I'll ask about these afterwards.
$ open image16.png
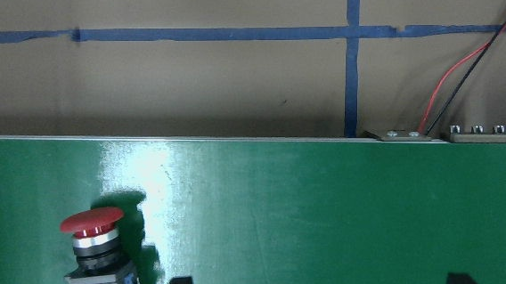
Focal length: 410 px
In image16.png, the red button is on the left.
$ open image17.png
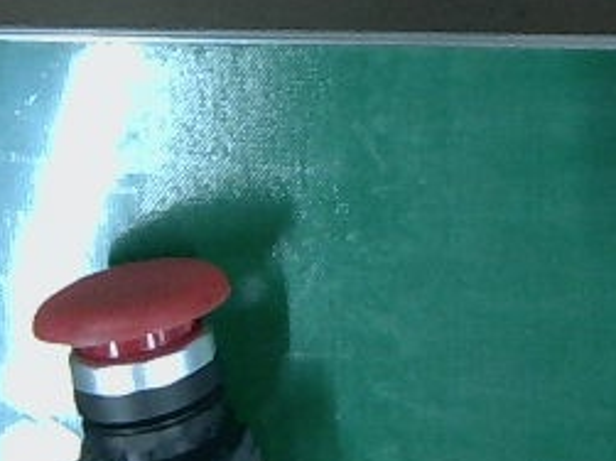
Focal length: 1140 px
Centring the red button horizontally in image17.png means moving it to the right.
